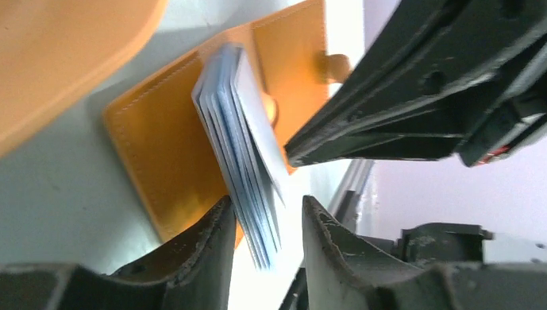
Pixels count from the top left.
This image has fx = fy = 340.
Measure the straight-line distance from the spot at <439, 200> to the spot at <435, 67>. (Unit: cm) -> About 60 cm, straight-line.
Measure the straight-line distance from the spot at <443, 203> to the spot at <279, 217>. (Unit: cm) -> About 59 cm, straight-line.
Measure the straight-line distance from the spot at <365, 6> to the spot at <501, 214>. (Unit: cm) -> About 43 cm, straight-line.
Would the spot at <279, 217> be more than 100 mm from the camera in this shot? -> yes
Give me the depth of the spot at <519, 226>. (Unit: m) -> It's roughly 0.60 m from the lens.
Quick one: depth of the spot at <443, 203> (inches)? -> It's about 25 in away.
